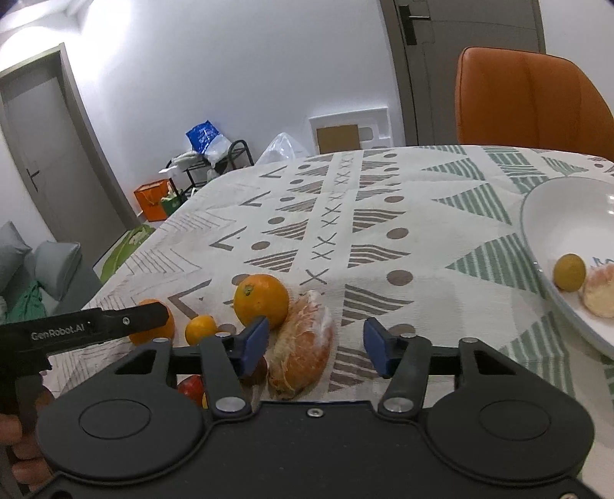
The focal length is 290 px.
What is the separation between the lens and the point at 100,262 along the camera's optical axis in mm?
2039

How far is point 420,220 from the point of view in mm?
239

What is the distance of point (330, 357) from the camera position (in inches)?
6.64

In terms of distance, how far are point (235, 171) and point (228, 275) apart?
30.7cm

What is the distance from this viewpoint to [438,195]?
0.264 meters

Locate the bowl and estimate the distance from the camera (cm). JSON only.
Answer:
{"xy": [556, 207], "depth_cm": 17.8}

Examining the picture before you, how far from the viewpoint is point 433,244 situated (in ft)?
0.704

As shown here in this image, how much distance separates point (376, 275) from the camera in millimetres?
207

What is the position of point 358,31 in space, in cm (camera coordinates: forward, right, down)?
(114.8, 22.0, -116.1)

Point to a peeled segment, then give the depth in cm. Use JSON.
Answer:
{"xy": [301, 345], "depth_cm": 16.0}

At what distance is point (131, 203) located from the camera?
2289 millimetres

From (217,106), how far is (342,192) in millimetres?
1729

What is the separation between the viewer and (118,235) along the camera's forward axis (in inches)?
89.03

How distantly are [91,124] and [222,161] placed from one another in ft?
4.774

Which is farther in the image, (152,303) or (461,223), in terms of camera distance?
(461,223)

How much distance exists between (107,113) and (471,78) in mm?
2716

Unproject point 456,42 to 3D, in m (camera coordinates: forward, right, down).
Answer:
(1.025, 0.717, -1.080)

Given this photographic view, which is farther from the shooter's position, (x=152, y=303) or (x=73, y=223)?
(x=73, y=223)

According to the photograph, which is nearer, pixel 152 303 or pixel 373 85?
pixel 152 303
